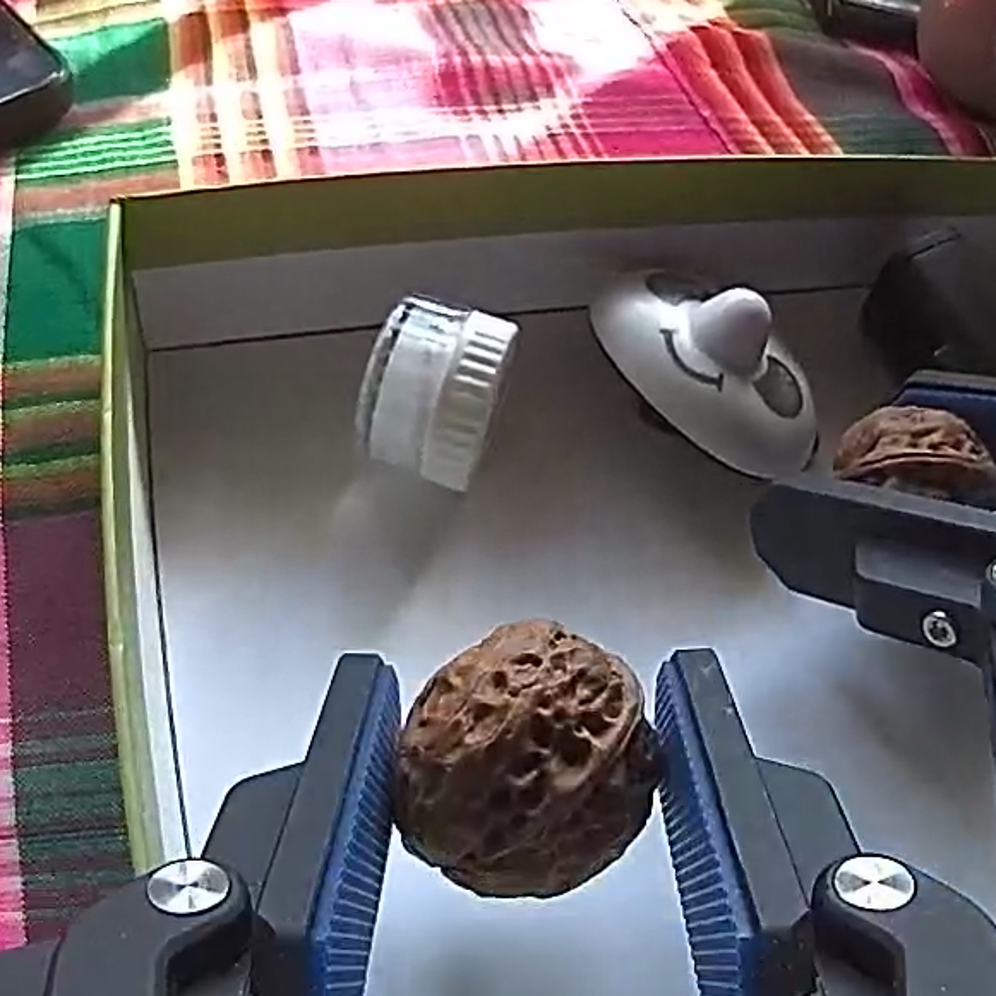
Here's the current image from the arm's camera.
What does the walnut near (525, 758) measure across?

Roughly 2.8 cm.

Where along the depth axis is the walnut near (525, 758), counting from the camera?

Roughly 10.5 cm.

